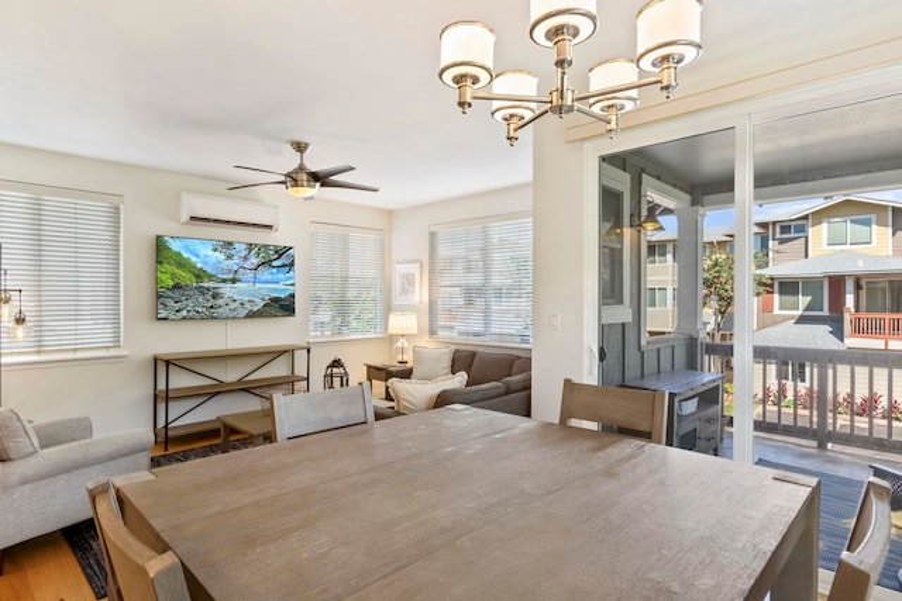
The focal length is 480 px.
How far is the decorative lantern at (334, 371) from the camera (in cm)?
554.5
